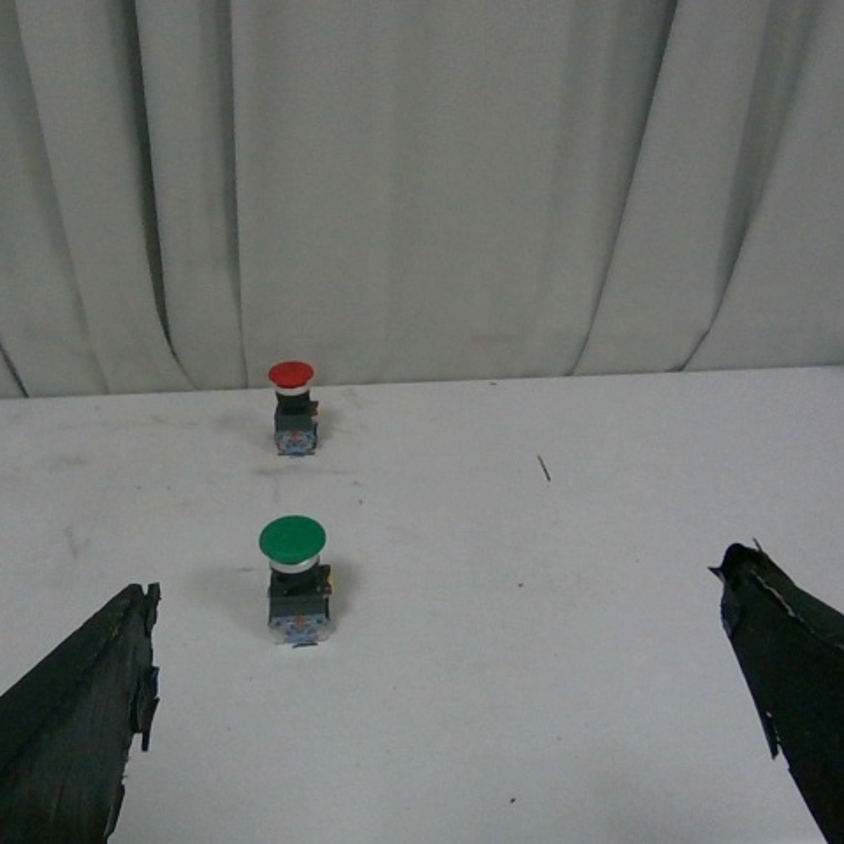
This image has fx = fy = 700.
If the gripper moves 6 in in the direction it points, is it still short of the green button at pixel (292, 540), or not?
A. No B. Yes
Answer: B.
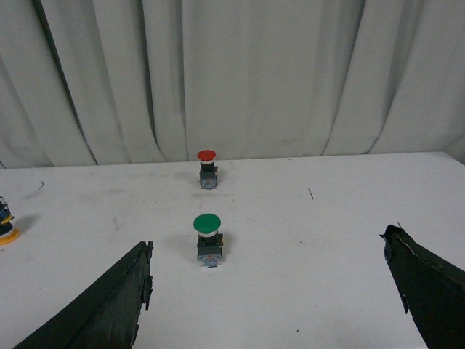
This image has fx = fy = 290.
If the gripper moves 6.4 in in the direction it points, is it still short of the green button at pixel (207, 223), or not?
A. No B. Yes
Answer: B.
